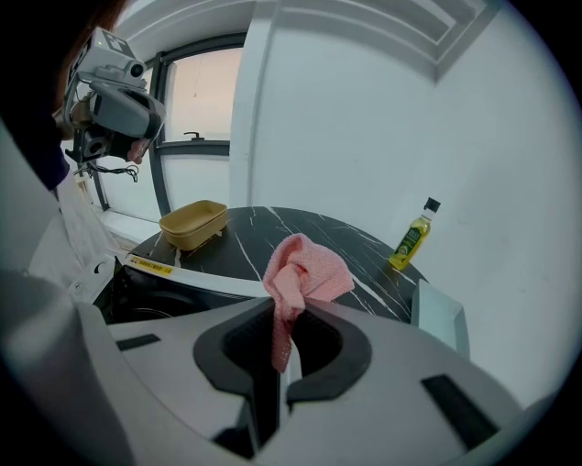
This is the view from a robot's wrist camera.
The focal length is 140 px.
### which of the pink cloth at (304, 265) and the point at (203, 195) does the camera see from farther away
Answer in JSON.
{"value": "point at (203, 195)"}

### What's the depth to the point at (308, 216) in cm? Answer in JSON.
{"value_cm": 51.0}

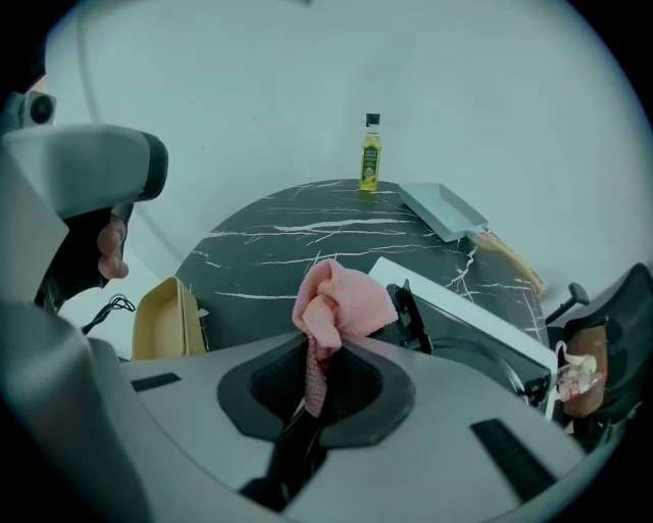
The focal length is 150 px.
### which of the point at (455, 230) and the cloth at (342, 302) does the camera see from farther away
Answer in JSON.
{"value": "point at (455, 230)"}

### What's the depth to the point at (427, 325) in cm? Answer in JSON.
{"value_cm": 10.6}

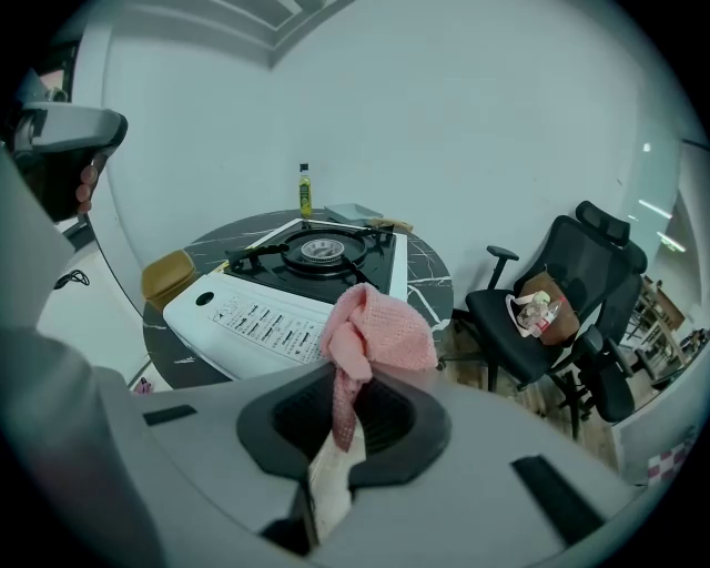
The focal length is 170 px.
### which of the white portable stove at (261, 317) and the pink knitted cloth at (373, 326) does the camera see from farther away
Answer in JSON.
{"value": "white portable stove"}

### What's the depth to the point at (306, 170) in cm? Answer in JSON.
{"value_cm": 58.6}

